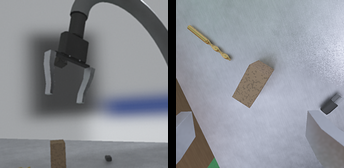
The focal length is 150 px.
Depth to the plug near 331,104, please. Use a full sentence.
Relative to the camera, the plug near 331,104 sits at a depth of 25.1 cm.
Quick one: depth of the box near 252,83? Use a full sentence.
The picture puts the box near 252,83 at a depth of 21.8 cm.
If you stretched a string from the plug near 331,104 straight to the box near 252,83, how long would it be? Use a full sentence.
The plug near 331,104 and the box near 252,83 are 14.0 cm apart.
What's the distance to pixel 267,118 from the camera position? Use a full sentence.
In camera coordinates, pixel 267,118 has a depth of 29.8 cm.
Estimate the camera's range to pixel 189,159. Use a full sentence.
The scene depth at pixel 189,159 is 65.6 cm.
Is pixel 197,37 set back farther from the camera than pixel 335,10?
yes
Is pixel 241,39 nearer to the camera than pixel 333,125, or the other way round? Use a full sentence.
Comparing pixel 333,125 with pixel 241,39, the nearer to the camera is pixel 333,125.
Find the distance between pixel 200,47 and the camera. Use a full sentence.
The scene depth at pixel 200,47 is 28.9 cm.
